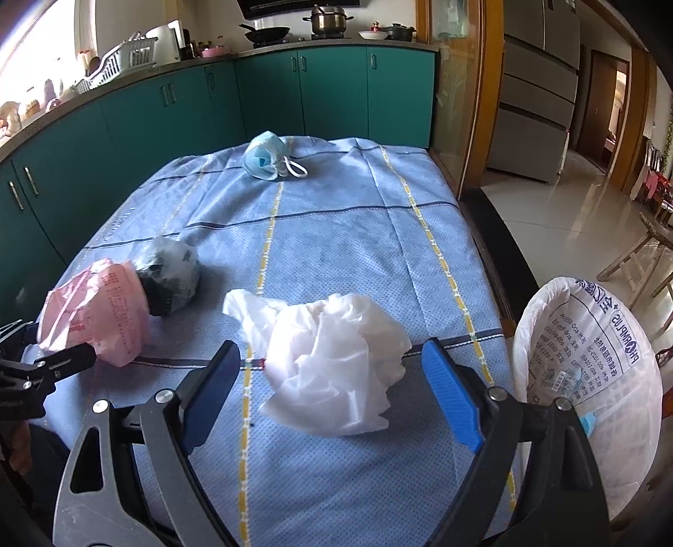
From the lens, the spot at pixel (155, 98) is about 67 centimetres away.
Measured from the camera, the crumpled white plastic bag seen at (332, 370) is 10 centimetres away.
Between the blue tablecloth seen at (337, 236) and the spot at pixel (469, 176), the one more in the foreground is the blue tablecloth seen at (337, 236).
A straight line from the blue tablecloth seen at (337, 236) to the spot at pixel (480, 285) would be 14 centimetres long.
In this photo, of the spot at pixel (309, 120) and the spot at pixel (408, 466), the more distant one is the spot at pixel (309, 120).
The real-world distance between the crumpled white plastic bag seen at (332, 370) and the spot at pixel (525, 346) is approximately 17 centimetres.
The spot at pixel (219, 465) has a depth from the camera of 11 centimetres.
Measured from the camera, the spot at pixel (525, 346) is 16 centimetres away.
